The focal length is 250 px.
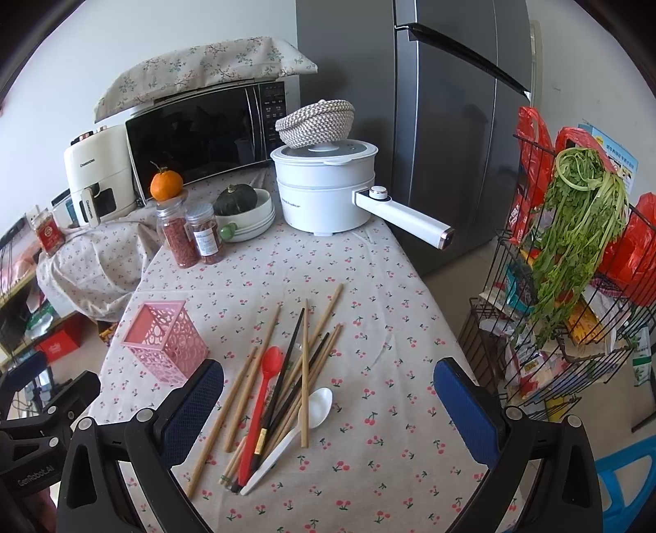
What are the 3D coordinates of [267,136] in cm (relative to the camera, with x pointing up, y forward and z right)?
(42.3, 59.9, -17.4)

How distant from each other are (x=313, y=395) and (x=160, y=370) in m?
0.20

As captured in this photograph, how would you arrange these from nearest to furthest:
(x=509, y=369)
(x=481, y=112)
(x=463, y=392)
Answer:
1. (x=463, y=392)
2. (x=509, y=369)
3. (x=481, y=112)

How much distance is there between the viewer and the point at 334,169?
0.43m

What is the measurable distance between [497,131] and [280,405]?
3.313 ft

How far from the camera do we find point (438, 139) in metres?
0.52

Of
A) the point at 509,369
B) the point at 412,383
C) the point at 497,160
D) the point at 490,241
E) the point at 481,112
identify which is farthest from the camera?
the point at 490,241

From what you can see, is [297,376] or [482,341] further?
[482,341]

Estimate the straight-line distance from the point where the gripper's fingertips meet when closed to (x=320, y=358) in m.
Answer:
0.20

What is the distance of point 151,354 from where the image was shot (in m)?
0.23

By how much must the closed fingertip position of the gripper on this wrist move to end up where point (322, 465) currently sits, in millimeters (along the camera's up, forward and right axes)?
(-151, 90, -9)

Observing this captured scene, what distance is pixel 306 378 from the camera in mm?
291

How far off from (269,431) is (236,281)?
0.942ft

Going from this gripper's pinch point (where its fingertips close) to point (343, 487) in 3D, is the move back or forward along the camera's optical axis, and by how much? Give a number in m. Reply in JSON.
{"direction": "forward", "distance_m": 0.069}

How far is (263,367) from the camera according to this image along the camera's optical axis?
314 millimetres

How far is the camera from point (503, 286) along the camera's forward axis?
1.532ft

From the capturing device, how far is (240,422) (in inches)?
10.20

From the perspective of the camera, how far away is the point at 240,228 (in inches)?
19.94

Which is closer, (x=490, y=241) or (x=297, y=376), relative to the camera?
(x=297, y=376)

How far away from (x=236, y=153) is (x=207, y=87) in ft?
0.72

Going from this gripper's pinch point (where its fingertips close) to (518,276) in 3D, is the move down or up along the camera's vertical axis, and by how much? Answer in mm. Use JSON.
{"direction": "up", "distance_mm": 55}

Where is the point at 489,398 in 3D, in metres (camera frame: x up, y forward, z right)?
(-0.038, 0.069, 0.056)

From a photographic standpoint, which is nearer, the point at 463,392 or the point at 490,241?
the point at 463,392

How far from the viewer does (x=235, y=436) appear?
0.24 m

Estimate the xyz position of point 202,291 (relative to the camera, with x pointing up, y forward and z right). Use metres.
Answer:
(-0.005, 0.434, -0.240)

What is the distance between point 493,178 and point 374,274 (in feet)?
2.47

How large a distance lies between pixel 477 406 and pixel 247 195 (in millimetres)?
570
